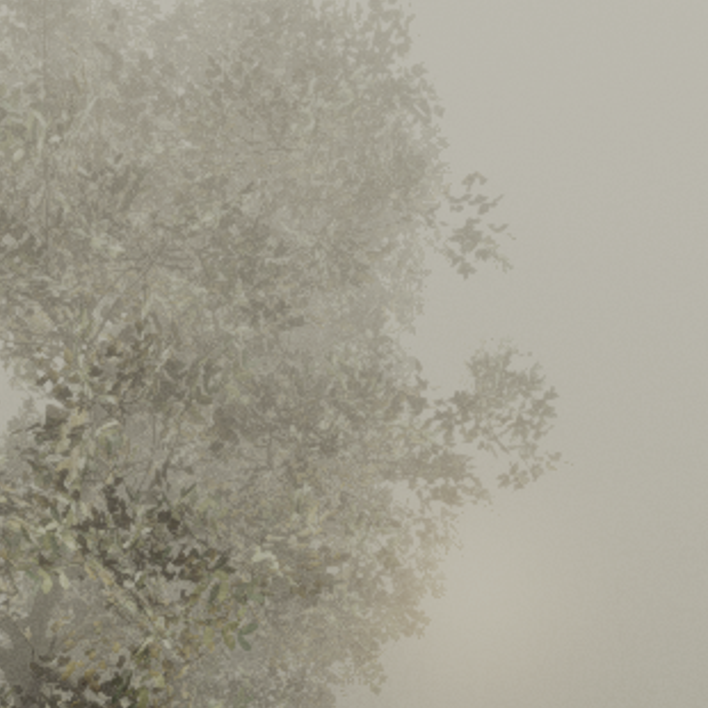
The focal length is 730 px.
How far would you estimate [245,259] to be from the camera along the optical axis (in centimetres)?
889

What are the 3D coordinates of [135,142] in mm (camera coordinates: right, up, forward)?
(-3125, 3005, 10138)

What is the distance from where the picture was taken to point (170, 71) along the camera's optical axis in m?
10.0

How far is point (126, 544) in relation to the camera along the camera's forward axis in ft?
20.3

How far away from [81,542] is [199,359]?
2.38m

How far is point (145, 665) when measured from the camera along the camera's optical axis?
6.33m

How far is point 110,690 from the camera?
7926 mm

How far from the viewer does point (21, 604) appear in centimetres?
1487

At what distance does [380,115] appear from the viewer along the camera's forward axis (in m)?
10.5

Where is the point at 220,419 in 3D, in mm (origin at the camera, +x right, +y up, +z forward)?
(-1706, -793, 9046)

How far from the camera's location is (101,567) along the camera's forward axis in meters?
7.41

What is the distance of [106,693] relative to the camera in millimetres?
8187
